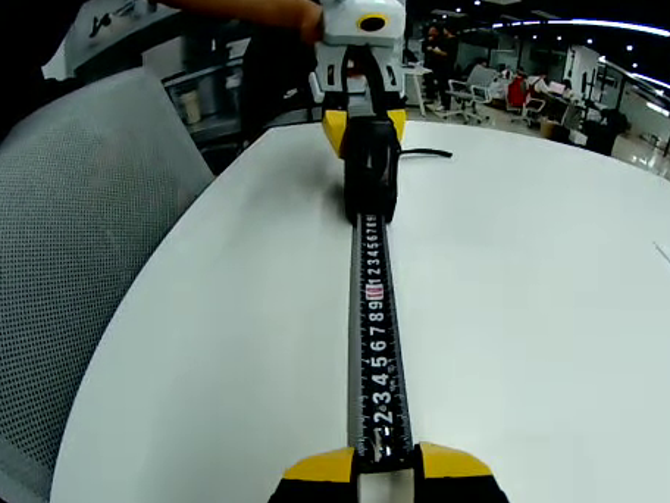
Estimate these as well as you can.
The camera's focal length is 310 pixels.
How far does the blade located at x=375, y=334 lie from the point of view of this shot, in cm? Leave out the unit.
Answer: 16.0
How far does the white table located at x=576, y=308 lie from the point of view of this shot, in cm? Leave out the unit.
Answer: 17.5
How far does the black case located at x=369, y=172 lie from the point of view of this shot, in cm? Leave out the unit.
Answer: 24.6
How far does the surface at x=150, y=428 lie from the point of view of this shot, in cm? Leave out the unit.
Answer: 13.3
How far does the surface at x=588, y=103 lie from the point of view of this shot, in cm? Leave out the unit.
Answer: 321.8
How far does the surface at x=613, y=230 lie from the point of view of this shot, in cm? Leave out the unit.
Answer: 26.2
